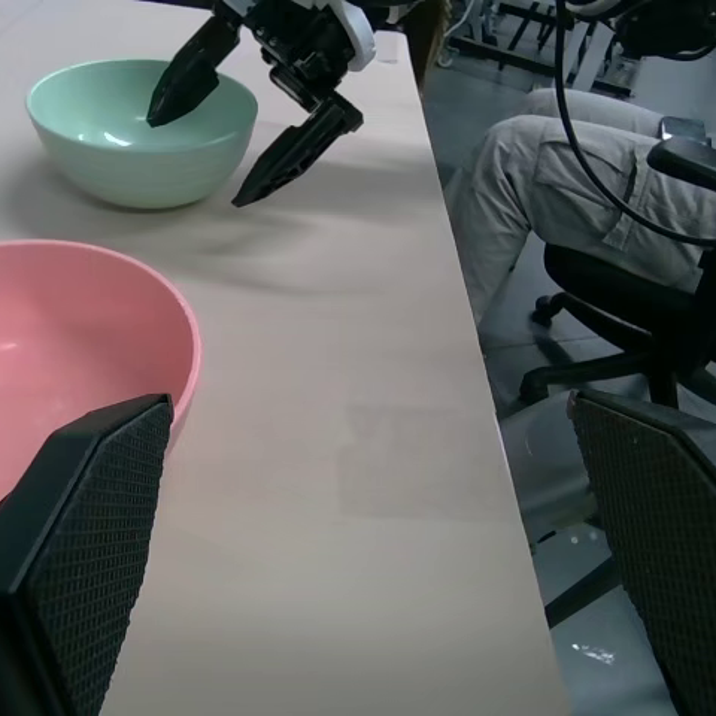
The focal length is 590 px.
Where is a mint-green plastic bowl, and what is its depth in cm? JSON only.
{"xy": [87, 108], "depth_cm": 38.4}
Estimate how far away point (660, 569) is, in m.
0.076
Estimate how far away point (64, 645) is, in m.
0.062
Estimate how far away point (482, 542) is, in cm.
23.1
